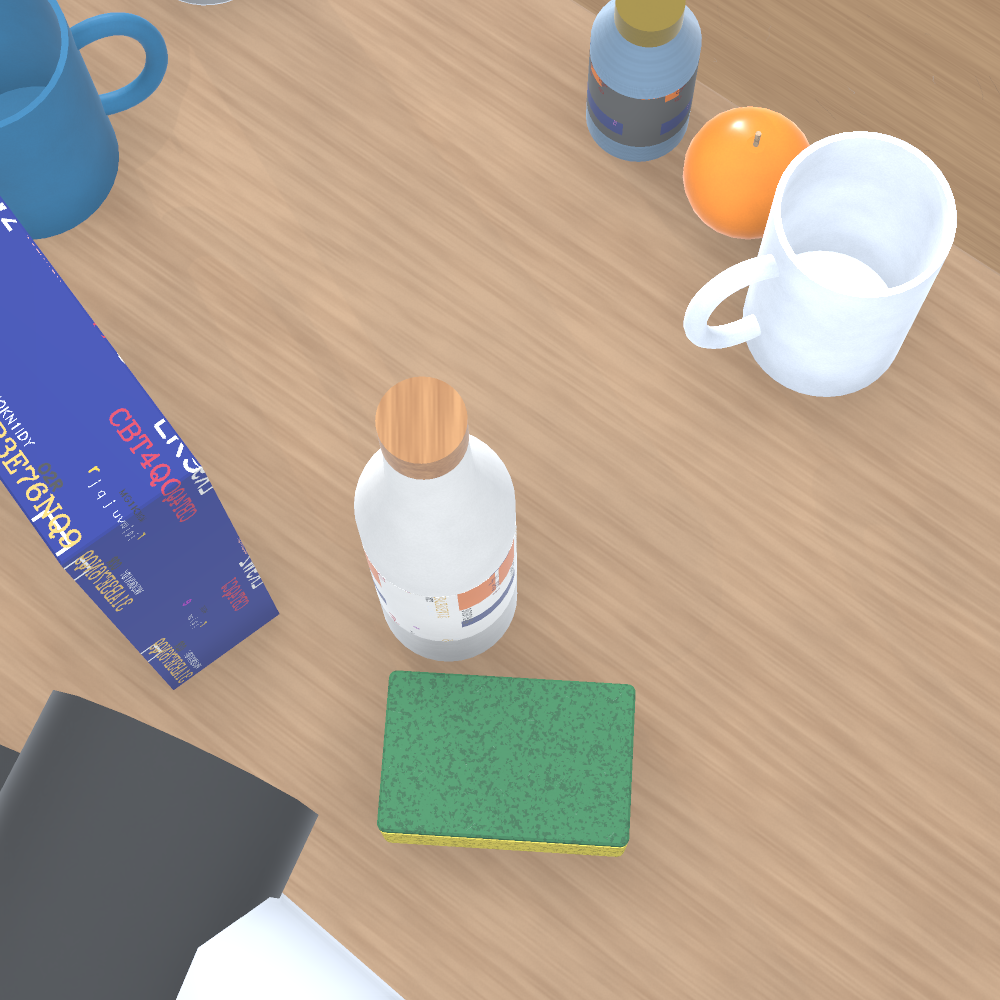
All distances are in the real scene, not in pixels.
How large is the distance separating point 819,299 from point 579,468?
0.14 metres

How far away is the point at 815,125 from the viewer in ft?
5.05

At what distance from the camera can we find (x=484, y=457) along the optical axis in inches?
26.90

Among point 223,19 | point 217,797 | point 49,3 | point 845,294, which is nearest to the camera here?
point 217,797

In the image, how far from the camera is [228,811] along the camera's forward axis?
1.156 ft

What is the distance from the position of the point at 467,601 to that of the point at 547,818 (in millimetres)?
101

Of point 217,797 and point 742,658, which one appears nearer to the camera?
point 217,797

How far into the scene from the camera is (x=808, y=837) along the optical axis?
2.631 feet

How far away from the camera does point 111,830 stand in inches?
13.64

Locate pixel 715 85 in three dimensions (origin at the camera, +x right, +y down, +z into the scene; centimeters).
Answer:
(18.1, -34.8, 159.2)

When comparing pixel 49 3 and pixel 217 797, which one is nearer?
pixel 217 797

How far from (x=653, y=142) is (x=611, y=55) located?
0.06 meters

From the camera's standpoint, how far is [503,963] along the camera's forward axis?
78.8 cm

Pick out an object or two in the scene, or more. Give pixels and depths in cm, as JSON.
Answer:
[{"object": "sponge", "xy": [507, 763], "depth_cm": 77.2}]

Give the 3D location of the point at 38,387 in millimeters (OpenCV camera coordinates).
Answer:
(-156, -38, 642)

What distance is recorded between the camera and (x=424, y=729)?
0.78 meters

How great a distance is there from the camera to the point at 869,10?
1.36 meters

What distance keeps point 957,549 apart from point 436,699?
0.798 feet
